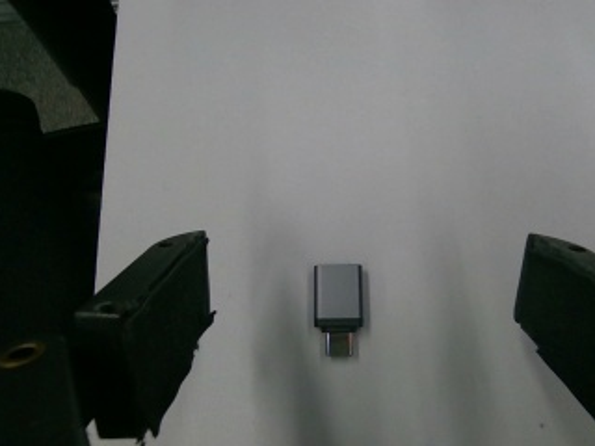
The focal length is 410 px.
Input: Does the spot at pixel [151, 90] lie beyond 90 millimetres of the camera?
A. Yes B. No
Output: A. Yes
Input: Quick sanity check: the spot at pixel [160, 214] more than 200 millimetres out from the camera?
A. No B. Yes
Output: A. No
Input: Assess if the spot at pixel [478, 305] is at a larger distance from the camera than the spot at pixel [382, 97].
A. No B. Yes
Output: A. No
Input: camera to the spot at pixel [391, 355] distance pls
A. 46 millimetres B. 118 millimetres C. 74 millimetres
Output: B. 118 millimetres
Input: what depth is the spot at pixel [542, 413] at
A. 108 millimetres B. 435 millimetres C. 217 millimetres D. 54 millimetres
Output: A. 108 millimetres
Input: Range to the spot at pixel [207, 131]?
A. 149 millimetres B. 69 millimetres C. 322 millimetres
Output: A. 149 millimetres
